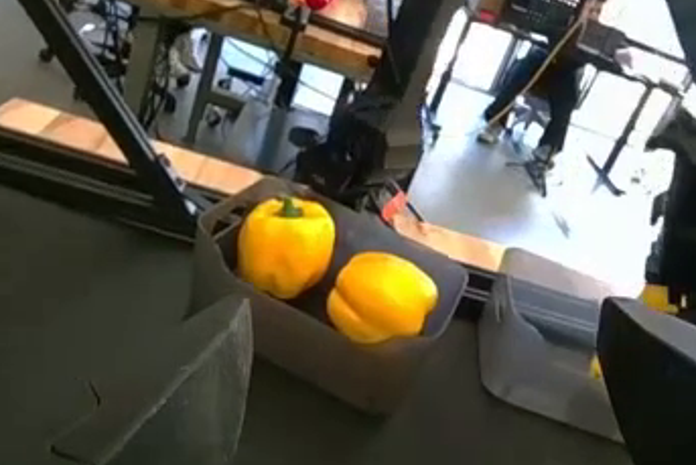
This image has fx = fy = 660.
Alignment to the grey bin at (364,374), two components please: lateral and vertical. Use millimetres. Don't use digits. -> twenty-three millimetres to the left, two hundred twelve millimetres down
Can you tell how far the grey bin at (364,374) is from the camera, in millimetres? Don't use digits. -> four hundred sixty-nine millimetres
